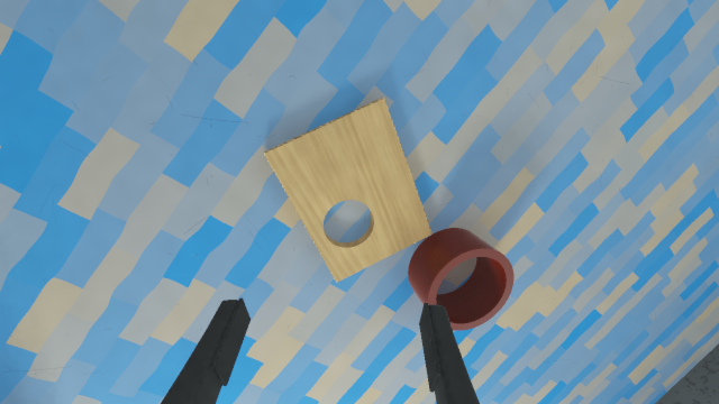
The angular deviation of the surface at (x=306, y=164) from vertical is 90°.
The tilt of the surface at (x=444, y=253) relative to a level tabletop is 90°.
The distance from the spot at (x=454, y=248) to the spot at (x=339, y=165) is 13 cm.
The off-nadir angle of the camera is 23°.
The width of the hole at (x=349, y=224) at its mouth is 5 cm.
